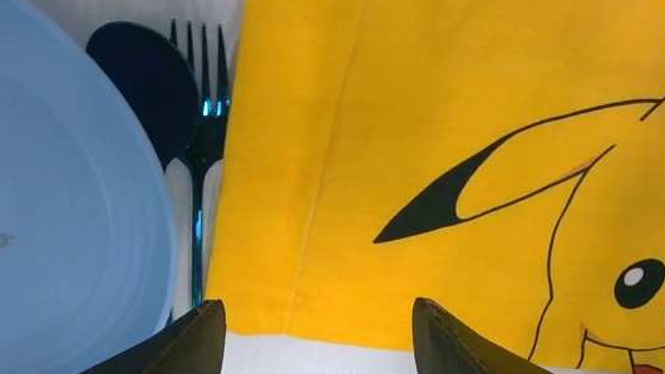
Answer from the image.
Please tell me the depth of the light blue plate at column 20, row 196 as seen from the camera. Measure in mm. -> Its depth is about 195 millimeters.
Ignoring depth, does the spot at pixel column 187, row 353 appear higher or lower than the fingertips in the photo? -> In the photo, the spot at pixel column 187, row 353 appears lower than the fingertips.
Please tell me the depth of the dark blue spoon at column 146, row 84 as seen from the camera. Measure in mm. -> Its depth is about 180 millimeters.
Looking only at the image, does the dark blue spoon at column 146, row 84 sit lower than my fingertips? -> No.
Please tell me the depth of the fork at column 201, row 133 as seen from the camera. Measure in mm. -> Its depth is about 194 millimeters.
